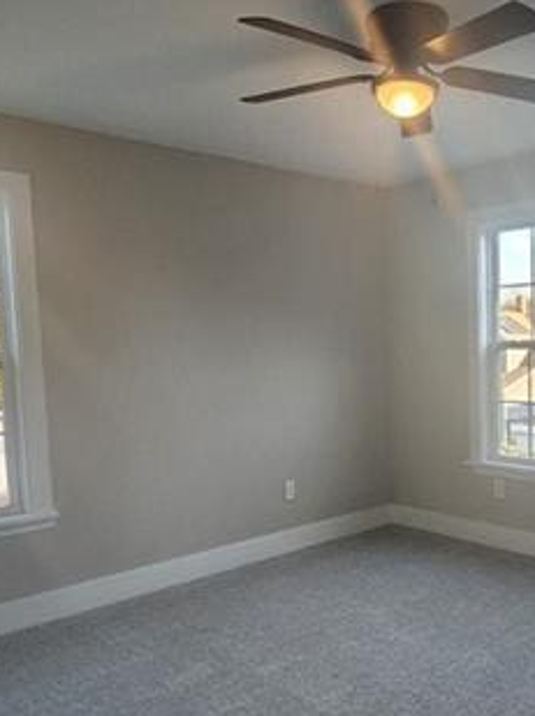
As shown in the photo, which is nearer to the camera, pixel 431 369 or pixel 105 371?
pixel 105 371

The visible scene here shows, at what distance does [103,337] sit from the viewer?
13.6ft

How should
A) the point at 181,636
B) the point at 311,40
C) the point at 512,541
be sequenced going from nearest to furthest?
the point at 311,40 → the point at 181,636 → the point at 512,541

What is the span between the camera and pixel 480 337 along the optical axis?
4.69 meters

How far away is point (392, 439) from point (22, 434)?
2597 mm

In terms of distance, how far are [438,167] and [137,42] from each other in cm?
239

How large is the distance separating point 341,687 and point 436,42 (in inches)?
95.0

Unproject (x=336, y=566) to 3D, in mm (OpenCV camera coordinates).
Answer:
(449, 1302, 4408)

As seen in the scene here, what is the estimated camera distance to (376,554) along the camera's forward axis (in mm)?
4574

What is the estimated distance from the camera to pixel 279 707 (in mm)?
2766

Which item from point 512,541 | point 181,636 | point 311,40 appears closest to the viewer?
point 311,40

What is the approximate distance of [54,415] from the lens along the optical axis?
4.00 m

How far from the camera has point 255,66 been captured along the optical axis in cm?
310

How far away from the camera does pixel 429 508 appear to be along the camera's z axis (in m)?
5.05

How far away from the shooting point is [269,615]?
3.71m

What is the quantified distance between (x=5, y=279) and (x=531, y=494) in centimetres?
321

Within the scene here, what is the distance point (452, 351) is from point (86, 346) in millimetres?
2337

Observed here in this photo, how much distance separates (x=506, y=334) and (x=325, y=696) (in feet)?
8.83

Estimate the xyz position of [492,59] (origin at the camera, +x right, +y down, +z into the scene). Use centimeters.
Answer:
(95, -123, 298)

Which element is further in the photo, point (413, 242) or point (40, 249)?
point (413, 242)

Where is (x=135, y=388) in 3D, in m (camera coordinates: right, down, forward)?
(-0.70, 0.19, 4.25)

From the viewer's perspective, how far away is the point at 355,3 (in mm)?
2521
